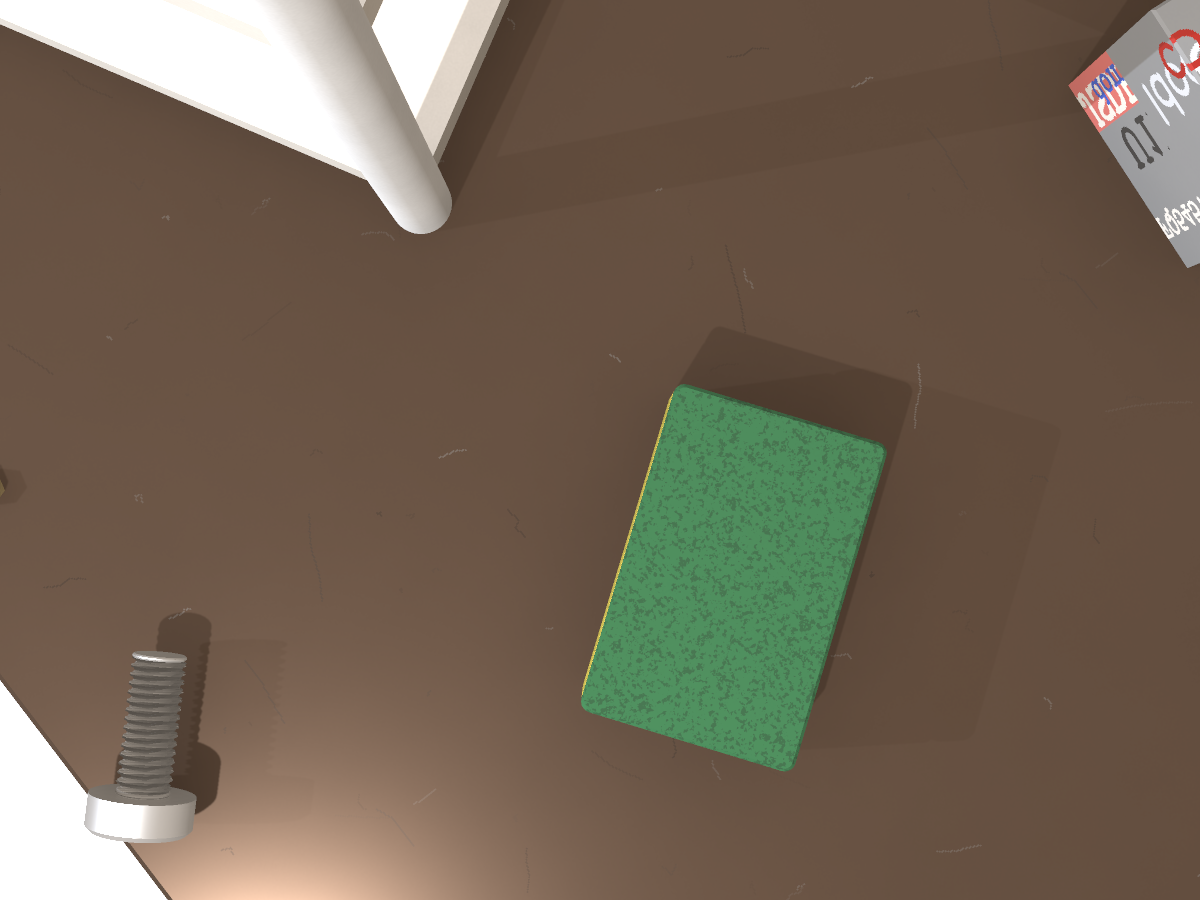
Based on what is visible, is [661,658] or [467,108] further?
[467,108]

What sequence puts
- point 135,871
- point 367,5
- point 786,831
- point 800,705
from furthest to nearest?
point 135,871 → point 786,831 → point 800,705 → point 367,5

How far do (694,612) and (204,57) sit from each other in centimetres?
21.8

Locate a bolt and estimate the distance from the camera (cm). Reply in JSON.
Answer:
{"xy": [146, 761], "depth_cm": 44.5}

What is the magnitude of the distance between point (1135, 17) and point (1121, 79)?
48 mm

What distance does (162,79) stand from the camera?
0.461 metres

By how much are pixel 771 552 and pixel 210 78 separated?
216mm

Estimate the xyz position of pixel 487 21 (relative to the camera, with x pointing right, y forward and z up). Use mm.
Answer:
(-33, 461, 127)

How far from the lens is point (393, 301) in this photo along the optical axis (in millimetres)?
471

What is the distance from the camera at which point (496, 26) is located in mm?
472

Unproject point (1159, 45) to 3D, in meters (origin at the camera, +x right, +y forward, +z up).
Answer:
(0.147, 0.408, 0.106)

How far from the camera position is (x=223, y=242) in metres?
0.472

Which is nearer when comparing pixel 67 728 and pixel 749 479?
pixel 749 479

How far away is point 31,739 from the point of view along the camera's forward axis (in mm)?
1080

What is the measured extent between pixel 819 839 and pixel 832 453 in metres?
0.120

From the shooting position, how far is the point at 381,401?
0.470 meters

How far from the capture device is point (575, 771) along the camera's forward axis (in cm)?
46.5

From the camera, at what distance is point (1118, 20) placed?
47.4 centimetres
